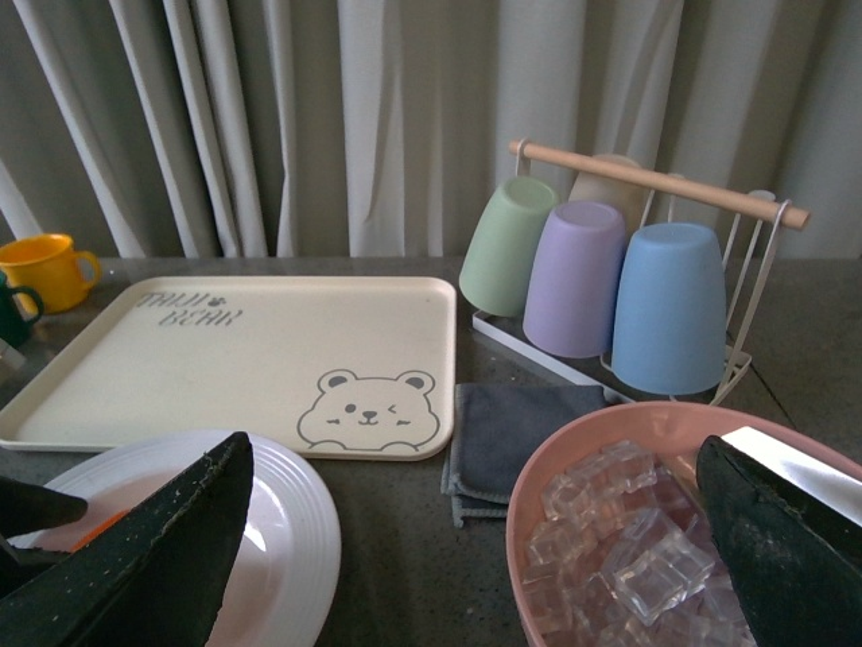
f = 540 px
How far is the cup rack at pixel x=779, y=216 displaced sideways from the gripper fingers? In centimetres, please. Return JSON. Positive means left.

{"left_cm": -22.0}

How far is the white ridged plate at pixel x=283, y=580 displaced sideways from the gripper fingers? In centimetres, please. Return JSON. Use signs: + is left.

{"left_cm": 9.3}

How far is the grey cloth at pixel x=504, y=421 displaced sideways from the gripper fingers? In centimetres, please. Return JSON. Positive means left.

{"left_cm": -4.8}

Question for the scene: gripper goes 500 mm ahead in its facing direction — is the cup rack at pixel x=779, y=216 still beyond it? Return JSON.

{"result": false}

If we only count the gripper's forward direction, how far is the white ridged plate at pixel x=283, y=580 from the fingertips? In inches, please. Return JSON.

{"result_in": 4.5}

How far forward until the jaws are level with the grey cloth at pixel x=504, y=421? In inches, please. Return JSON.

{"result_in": 10.0}

